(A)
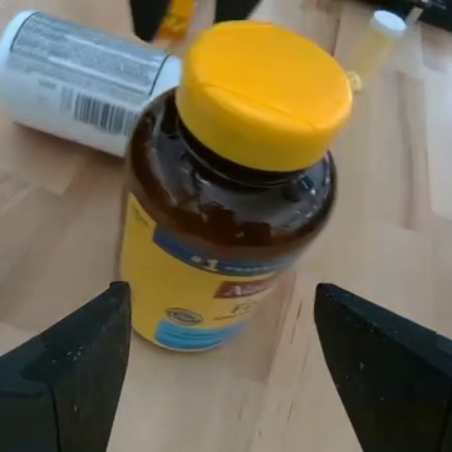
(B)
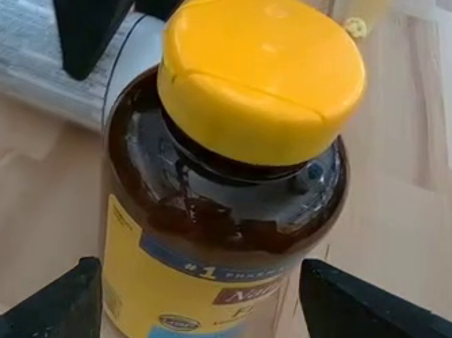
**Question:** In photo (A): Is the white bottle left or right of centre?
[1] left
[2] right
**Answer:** [1] left

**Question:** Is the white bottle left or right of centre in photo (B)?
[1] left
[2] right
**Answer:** [1] left

